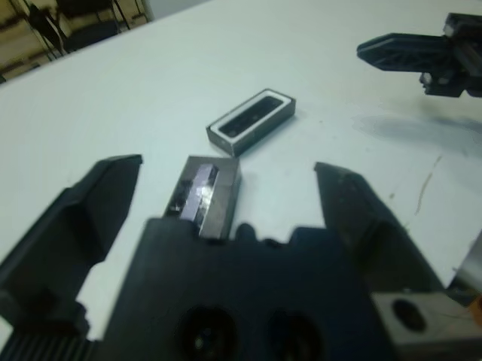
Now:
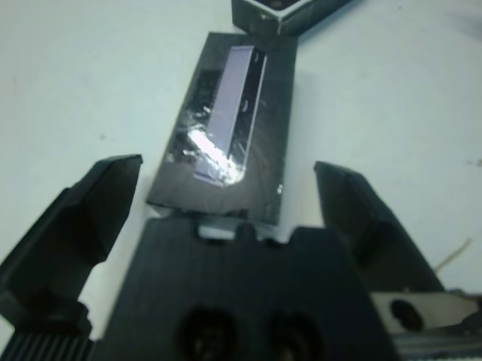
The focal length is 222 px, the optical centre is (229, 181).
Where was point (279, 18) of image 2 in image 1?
[231, 144]
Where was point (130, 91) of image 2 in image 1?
[143, 188]
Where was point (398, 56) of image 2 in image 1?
[312, 158]
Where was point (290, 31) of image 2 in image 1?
[242, 148]
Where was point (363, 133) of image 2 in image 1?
[282, 213]
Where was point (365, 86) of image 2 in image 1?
[287, 181]
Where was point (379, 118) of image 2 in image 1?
[293, 203]
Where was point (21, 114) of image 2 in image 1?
hidden
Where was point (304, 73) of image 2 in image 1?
[250, 173]
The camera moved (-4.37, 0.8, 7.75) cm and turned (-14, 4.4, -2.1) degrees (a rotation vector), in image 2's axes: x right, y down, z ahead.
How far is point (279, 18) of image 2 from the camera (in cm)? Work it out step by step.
In image 1: (231, 144)
Lens distortion: small
Corrected for the turn = (231, 144) rotated by (14, -4.4, 2.1) degrees = (216, 84)
Parallax in y = 84 - 18 = 66 px
Pixels from centre = 84 - 181 = -97 px
Depth = (focal length · move down - pixels from centre · move ahead) / parallax = (222 · 0.8 - (-97) · 7.75) / 66 = (177.6 - (-751.75)) / 66 = 929.35 / 66 = 14.1 cm
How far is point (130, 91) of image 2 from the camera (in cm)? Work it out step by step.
In image 1: (143, 188)
Lens distortion: small
Corrected for the turn = (143, 188) rotated by (14, -4.4, 2.1) degrees = (121, 129)
Parallax in y = 129 - 91 = 38 px
Pixels from centre = 129 - 181 = -52 px
Depth = (focal length · move down - pixels from centre · move ahead) / parallax = (222 · 0.8 - (-52) · 7.75) / 38 = (177.6 - (-403)) / 38 = 580.6 / 38 = 15.3 cm
